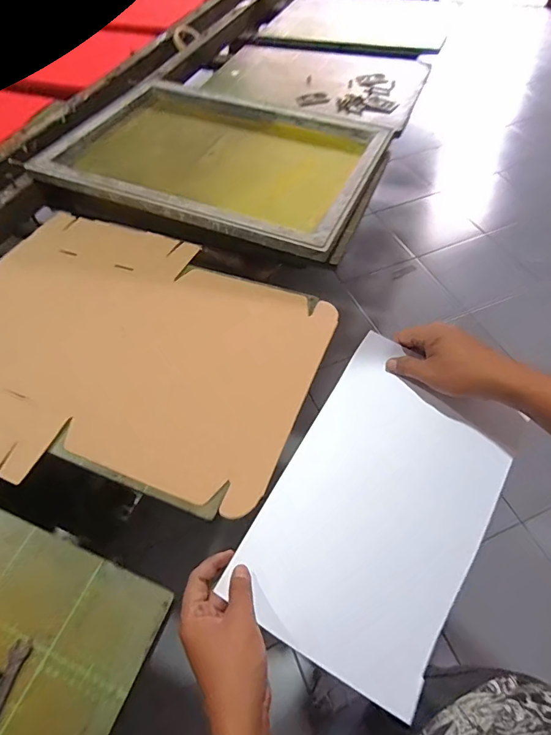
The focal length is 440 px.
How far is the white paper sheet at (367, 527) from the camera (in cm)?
44.6
